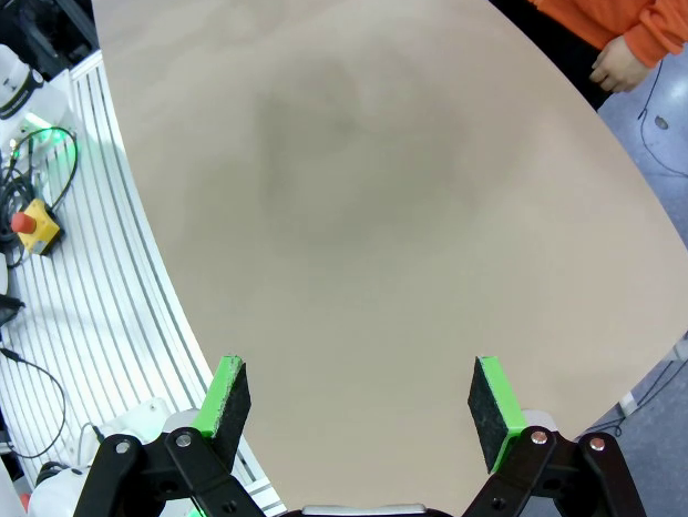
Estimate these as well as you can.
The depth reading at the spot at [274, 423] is 40.1 cm.
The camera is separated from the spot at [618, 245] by 41.6 cm.
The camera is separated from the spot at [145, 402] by 55.1 cm.
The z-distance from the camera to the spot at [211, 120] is 50.3 cm.
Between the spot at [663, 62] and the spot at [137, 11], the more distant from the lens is the spot at [663, 62].
